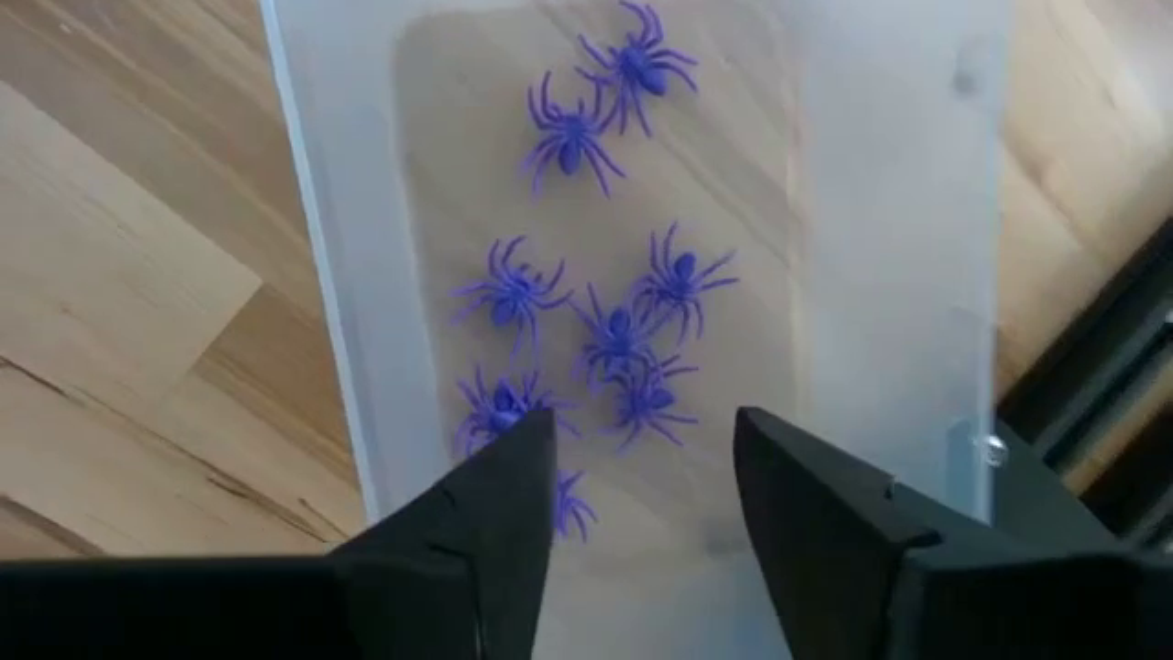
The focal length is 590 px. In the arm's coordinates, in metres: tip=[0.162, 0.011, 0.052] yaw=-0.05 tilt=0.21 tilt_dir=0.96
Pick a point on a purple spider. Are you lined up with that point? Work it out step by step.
Purple spider: pixel (642, 63)
Where the gripper would land: (610, 349)
Gap right in the picture ≈ 0.008 m
Gap up in the picture ≈ 0.080 m
Picture right, in the arm's axes = (cos(yaw), sin(yaw)) = (cos(-0.05), sin(-0.05)) = (0.999, -0.050)
Picture up, in the arm's axes = (-sin(yaw), cos(yaw)) = (0.050, 0.999)
Move = gap right × picture right + gap up × picture up = 0.008 × (0.999, -0.050) + 0.080 × (0.050, 0.999) = (0.012, 0.080) m
New position = tip + move = (0.162, 0.011) + (0.012, 0.080) = (0.174, 0.091) m
Distance to move = √(0.012² + 0.080²) = 0.081 m
Lined up (within 0.02 m)? 0.081 ≥ 0.02, so no
